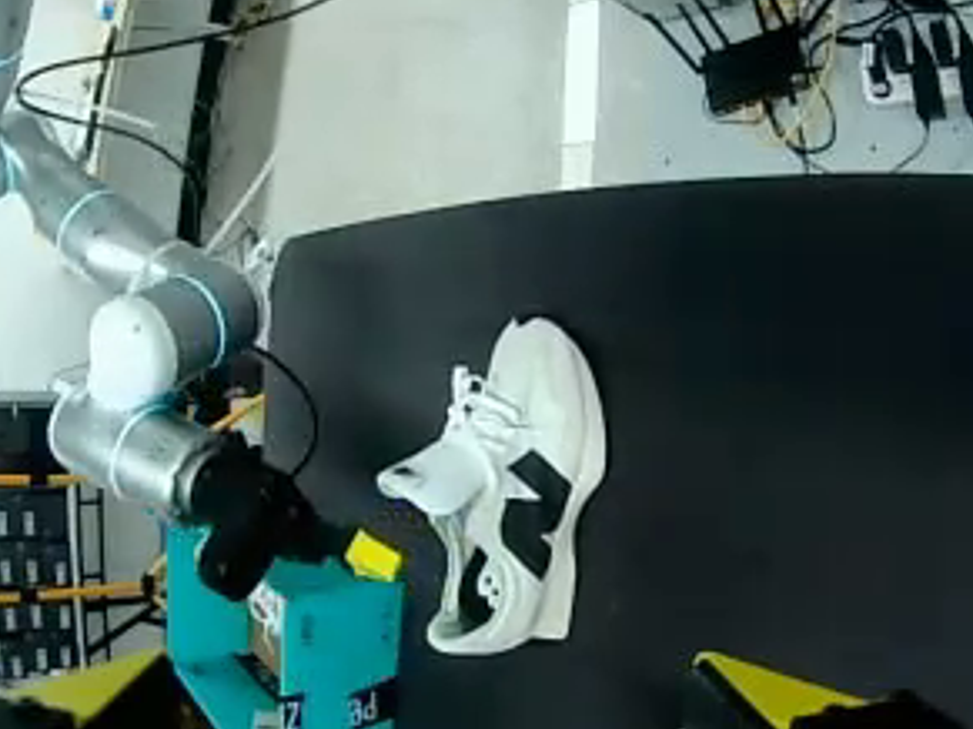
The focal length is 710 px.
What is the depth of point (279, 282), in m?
1.055
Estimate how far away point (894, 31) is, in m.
0.800
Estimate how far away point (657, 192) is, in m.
0.527
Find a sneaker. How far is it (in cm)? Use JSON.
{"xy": [509, 476], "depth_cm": 54.8}
